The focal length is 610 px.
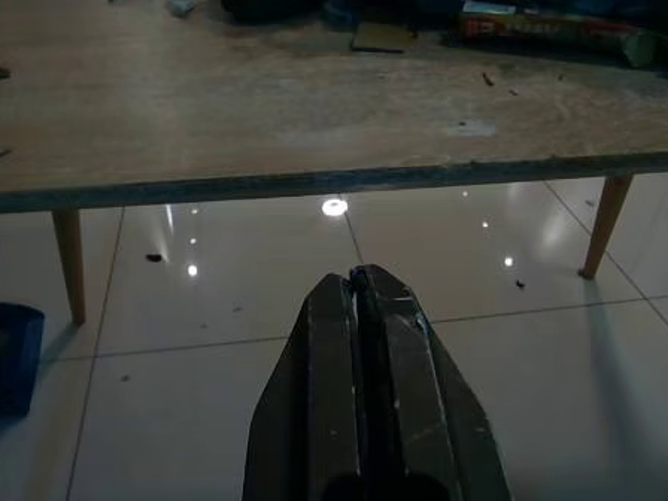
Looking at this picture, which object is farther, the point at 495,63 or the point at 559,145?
the point at 495,63

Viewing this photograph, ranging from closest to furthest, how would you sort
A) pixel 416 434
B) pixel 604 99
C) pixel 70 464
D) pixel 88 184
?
pixel 416 434, pixel 88 184, pixel 604 99, pixel 70 464

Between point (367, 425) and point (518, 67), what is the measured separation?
416 mm

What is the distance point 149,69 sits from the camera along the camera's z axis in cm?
43.6

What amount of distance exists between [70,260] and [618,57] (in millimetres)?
975

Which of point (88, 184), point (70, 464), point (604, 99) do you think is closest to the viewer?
point (88, 184)

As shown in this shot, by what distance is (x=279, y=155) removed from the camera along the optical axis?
338 millimetres

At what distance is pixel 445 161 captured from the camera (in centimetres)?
33.7

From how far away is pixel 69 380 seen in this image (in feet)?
3.774

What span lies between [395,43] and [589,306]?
1.018 metres

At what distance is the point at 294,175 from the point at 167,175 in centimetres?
6.8

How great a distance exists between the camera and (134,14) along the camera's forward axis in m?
0.538

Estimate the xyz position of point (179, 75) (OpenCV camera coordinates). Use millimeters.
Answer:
(-110, -126, 429)

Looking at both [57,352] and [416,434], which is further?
[57,352]

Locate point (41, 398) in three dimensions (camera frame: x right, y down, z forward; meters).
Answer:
(-0.537, 0.272, 1.118)

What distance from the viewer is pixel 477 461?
2.66 inches

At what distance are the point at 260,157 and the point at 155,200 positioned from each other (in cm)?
6.1

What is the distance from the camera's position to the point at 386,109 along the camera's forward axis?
1.271 feet

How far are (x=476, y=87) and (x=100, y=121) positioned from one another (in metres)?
0.248

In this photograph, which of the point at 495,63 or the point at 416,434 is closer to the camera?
the point at 416,434

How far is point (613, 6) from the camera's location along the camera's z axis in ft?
1.516

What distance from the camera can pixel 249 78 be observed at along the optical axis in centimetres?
42.4

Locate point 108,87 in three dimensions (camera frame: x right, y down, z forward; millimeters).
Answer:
(-156, -113, 411)
